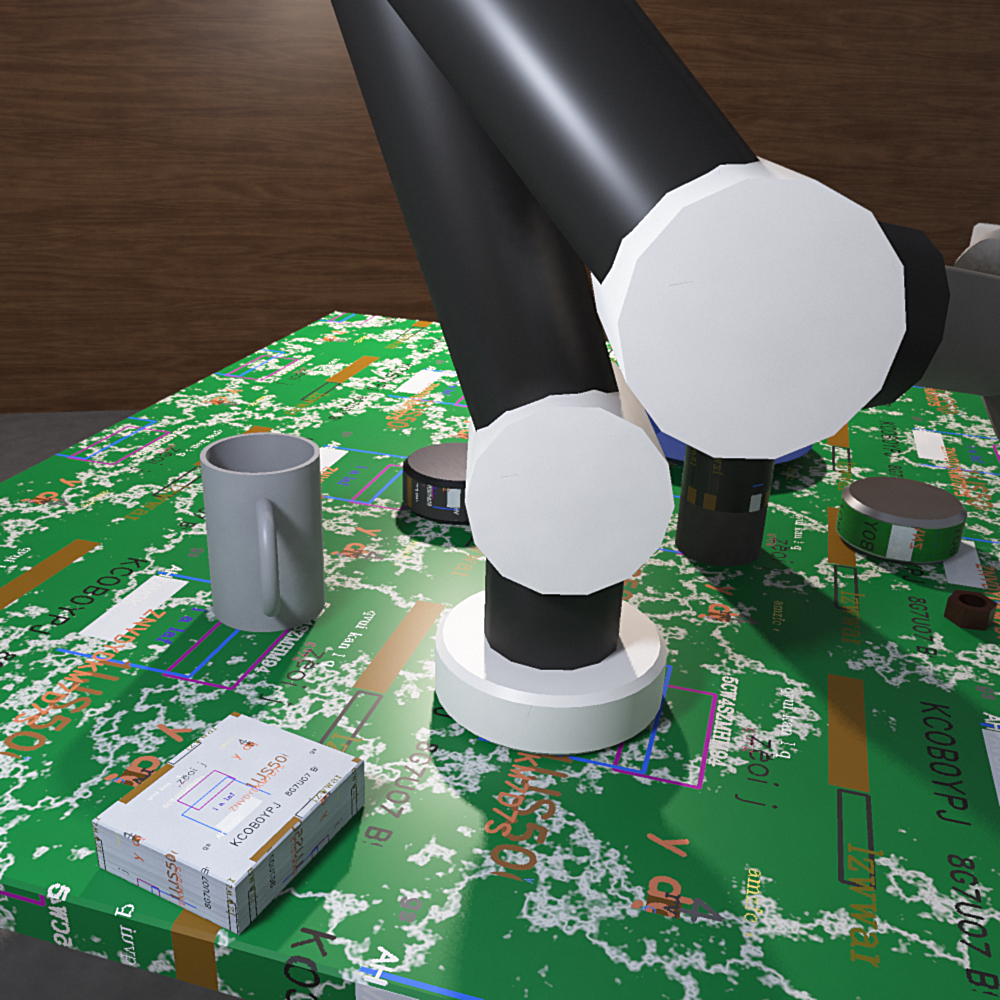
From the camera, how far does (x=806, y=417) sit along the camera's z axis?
34.6cm

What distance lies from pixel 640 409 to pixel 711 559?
234 mm

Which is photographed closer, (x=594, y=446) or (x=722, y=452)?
(x=722, y=452)

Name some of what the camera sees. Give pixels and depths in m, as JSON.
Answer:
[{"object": "mug", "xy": [264, 511], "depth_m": 0.553}, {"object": "box", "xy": [231, 819], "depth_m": 0.421}]

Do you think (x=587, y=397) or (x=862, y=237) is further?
(x=587, y=397)

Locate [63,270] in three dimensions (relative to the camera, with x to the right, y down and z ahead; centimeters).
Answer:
(-129.1, -67.9, 304.8)

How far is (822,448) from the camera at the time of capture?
0.924 m

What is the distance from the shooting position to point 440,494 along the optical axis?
736 mm

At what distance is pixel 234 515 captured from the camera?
575 mm

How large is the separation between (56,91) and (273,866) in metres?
2.988

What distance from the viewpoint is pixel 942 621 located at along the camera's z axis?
2.116 ft

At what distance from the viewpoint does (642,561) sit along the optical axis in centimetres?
47.3

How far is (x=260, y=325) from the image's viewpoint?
3232 millimetres

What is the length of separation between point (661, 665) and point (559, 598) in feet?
0.236

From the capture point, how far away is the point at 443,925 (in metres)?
0.407

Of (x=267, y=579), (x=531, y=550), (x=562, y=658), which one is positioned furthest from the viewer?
(x=267, y=579)

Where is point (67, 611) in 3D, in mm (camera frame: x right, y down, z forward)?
(-259, 67, 617)

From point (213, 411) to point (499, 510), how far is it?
22.29 inches
